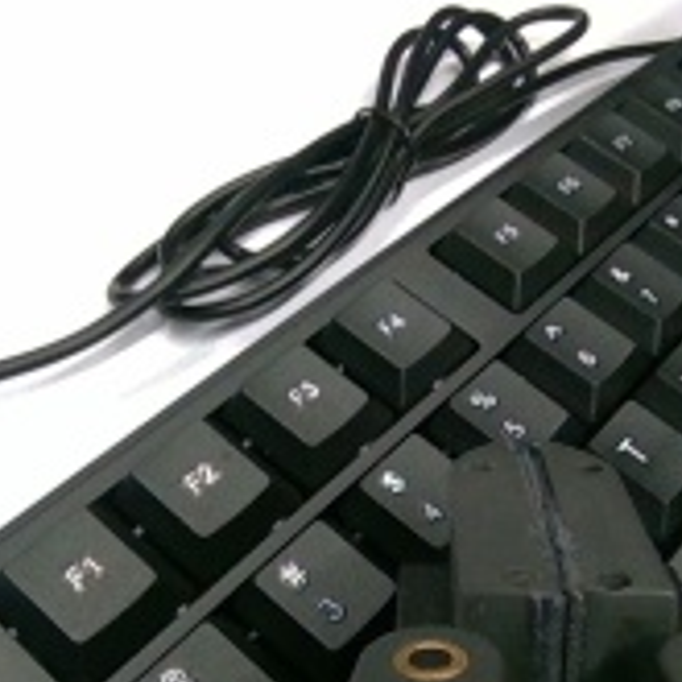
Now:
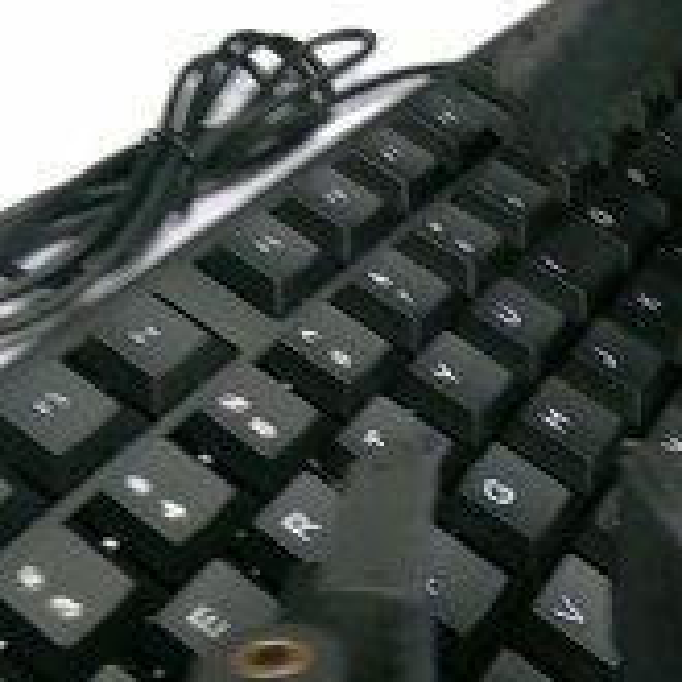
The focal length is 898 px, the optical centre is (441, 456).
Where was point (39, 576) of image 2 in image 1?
[303, 574]
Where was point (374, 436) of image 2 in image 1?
[628, 443]
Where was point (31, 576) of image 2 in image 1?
[295, 574]
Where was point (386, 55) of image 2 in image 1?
[597, 35]
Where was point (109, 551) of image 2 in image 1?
[362, 549]
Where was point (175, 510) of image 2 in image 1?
[433, 511]
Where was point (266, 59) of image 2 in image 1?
[471, 38]
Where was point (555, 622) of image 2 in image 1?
out of view
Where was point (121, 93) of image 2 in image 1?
[326, 69]
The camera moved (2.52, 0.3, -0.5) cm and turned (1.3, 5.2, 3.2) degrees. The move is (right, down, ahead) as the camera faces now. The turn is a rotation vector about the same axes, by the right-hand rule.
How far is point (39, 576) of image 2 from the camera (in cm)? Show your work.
In image 1: (303, 574)
Lens distortion: small
Corrected for the turn = (303, 574) rotated by (-1.3, -5.2, -3.2) degrees = (225, 607)
Shift in x = 225 − 39 = 186 px
Pixels from centre = 225 − 441 = -216 px
Depth = (focal length × move right − pixels from centre × move ahead) / shift = (898 × 2.52 − (-216) × (-0.5)) / 186 = (2262.96 − 108) / 186 = 2154.96 / 186 = 11.6 cm
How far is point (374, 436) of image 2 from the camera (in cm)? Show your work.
In image 1: (628, 443)
Lens distortion: small
Corrected for the turn = (628, 443) rotated by (-1.3, -5.2, -3.2) degrees = (544, 455)
Shift in x = 544 − 374 = 170 px
Pixels from centre = 544 − 441 = 103 px
Depth = (focal length × move right − pixels from centre × move ahead) / shift = (898 × 2.52 − 103 × (-0.5)) / 170 = (2262.96 − (-51.5)) / 170 = 2314.46 / 170 = 13.6 cm
